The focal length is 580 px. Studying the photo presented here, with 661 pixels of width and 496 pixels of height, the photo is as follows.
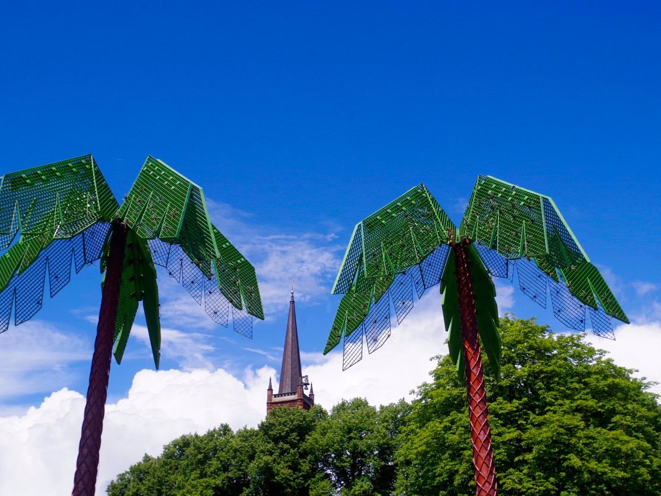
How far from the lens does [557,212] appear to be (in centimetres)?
1072

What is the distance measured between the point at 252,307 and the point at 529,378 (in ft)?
59.6

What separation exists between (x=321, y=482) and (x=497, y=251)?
1499 inches

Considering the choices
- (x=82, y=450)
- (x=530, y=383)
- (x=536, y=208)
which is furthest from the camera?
(x=530, y=383)

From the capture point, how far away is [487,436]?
952cm

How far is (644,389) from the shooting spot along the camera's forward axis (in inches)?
1207

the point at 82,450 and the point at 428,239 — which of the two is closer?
the point at 82,450

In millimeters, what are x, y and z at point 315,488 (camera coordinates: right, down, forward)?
(-1161, 18381, 44181)

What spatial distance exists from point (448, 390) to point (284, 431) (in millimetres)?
25656

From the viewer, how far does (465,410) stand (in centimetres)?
2595

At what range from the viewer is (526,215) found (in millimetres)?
10641

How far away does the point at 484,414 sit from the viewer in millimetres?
9665

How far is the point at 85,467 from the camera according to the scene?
8290 millimetres

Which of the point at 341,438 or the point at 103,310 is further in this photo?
the point at 341,438

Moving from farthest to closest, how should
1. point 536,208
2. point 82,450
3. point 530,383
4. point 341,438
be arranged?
point 341,438, point 530,383, point 536,208, point 82,450

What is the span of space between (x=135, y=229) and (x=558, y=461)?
20.2 m

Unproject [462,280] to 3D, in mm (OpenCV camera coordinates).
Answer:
(2397, 586, 10539)

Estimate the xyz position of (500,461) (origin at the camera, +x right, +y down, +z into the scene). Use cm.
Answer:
(700, 878, 2381)

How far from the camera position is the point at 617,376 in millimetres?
27135

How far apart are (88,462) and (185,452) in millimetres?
47603

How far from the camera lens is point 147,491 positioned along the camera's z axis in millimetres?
51737

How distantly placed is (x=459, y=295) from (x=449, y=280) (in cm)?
91

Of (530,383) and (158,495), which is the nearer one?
(530,383)
